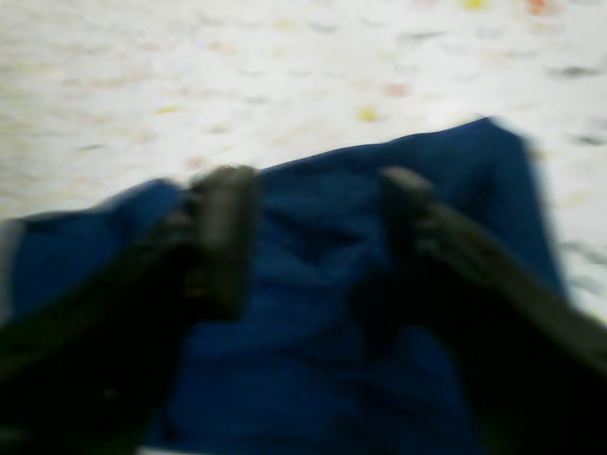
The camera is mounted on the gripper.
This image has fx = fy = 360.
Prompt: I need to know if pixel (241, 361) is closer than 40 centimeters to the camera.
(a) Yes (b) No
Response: a

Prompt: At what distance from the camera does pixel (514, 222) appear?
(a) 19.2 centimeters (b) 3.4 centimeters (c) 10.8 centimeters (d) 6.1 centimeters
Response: a

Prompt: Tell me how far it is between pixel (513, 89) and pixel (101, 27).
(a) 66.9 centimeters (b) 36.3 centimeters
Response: b

